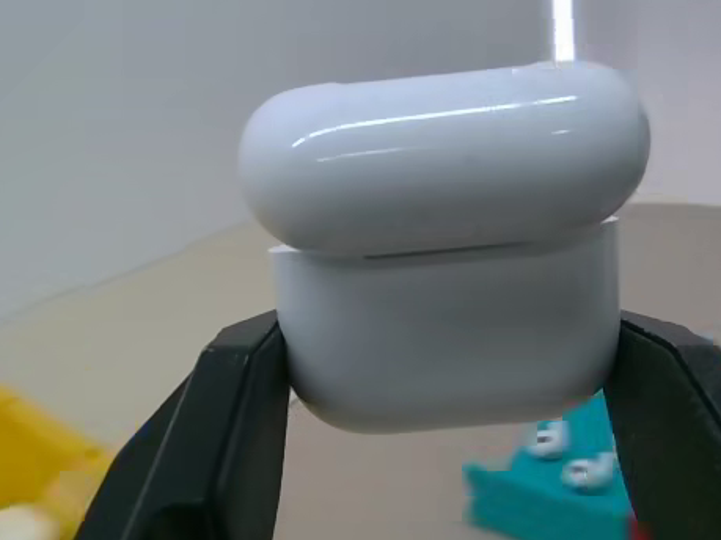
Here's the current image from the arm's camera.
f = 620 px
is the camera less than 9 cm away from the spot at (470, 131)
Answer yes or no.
yes
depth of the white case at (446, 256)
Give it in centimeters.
Looks like 8.0 cm.
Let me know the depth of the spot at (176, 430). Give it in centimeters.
I'd say 6.6 cm.
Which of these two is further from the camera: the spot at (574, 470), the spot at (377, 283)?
The spot at (574, 470) is deeper.
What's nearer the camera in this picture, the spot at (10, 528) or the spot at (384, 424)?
The spot at (384, 424), by the look of it.
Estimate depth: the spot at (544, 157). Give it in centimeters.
Roughly 7.1 cm.
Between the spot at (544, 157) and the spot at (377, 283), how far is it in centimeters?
Just about 2.6 cm.
